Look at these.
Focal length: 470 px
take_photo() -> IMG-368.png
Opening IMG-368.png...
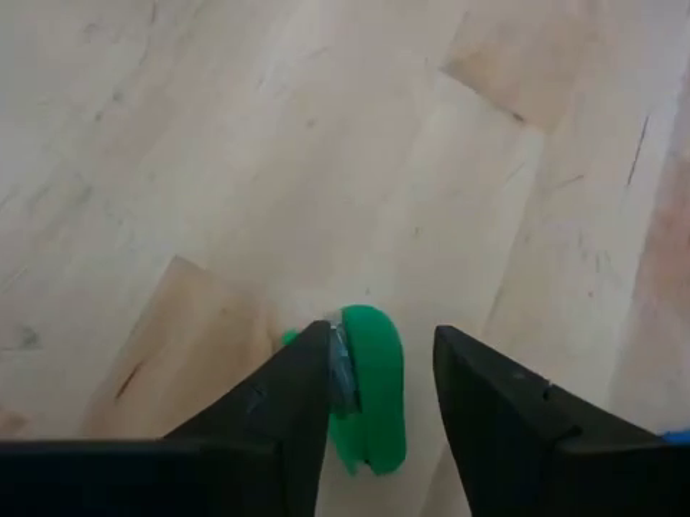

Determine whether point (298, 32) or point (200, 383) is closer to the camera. point (200, 383)
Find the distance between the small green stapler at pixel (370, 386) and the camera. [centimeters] ~10.7 centimeters
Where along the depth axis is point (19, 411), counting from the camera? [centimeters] ~10.3 centimeters
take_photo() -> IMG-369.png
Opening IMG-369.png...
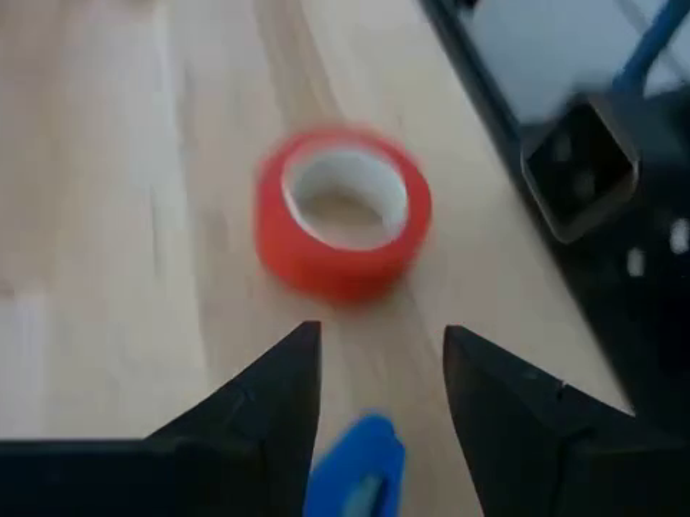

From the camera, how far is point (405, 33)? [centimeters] ~25.2 centimeters
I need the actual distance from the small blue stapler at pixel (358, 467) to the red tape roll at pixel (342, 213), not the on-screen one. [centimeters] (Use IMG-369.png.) ~8.9 centimeters
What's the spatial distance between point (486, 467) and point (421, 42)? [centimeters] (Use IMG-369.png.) ~23.0 centimeters
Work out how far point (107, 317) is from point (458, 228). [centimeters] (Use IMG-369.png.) ~13.5 centimeters
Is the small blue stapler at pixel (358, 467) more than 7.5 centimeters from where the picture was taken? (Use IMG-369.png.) yep
